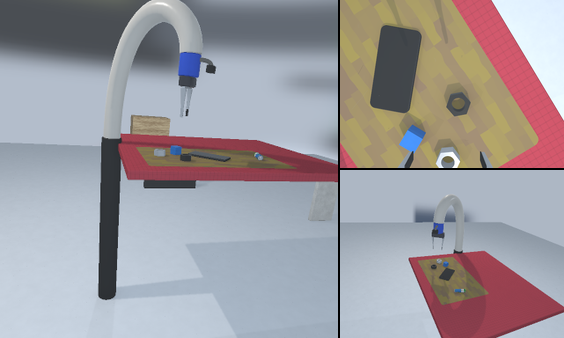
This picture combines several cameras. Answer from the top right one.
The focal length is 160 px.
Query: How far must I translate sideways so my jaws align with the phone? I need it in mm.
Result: 99 millimeters left
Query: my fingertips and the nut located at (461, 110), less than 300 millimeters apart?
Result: yes
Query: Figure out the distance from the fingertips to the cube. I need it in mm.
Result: around 142 millimeters
